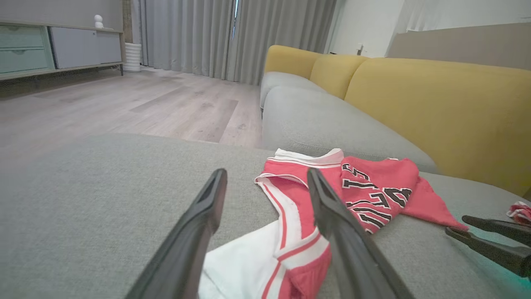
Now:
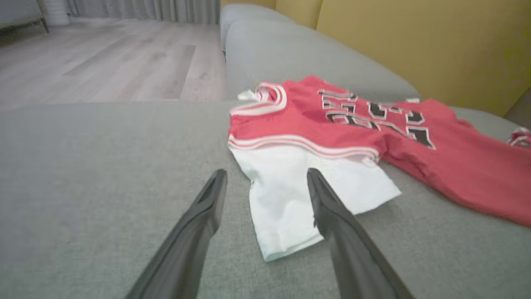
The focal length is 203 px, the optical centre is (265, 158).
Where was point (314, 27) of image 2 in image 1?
[343, 97]
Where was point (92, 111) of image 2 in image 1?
[178, 144]
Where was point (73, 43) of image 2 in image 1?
[140, 87]
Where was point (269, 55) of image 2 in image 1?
[302, 118]
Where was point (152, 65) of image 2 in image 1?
[200, 112]
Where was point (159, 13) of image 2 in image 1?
[212, 72]
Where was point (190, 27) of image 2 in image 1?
[235, 85]
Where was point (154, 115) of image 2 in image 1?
[219, 154]
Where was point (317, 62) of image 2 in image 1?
[341, 128]
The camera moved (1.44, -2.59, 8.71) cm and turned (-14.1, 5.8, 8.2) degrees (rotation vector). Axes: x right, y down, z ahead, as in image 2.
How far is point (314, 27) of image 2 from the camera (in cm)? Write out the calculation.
Match in image 1: (343, 97)
Lens distortion: small
Without the rotation = (343, 97) rotated by (14.1, -5.8, -8.2) degrees = (314, 30)
Disparity in y = 30 - 27 = 3 px, too small to triangulate
Estimated depth: about 141.4 cm
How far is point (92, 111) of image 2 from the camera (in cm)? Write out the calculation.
Match in image 1: (178, 144)
Lens distortion: too large to triangulate
Estimated depth: about 24.7 cm
